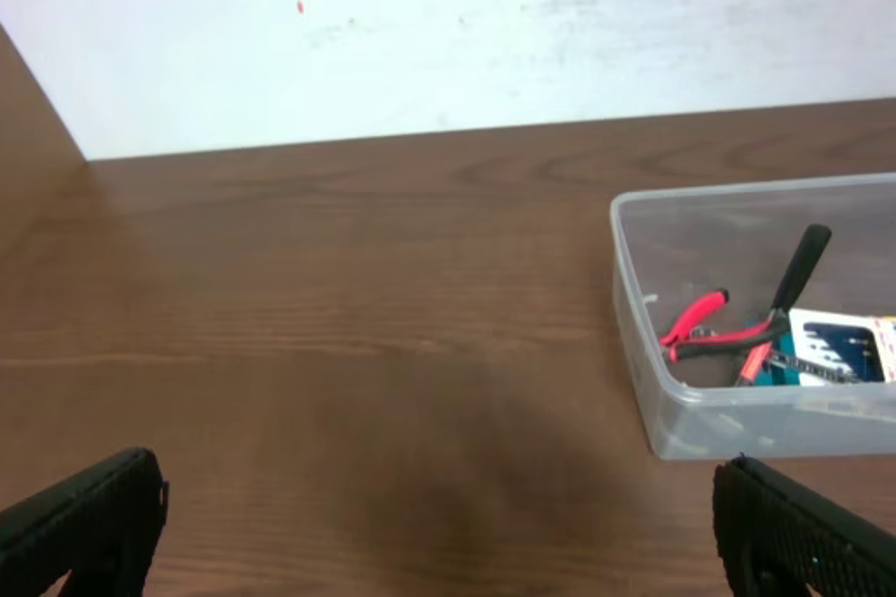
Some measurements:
Q: In this wrist-cam shot, is the black tool handle at (814, 238) on the left or the right side of the fingers? Format: JSON
A: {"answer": "right"}
Q: How far forward of the tool tip is the black tool handle at (814, 238), along the tool axis (cm)? Format: JSON
A: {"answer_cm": 32.4}
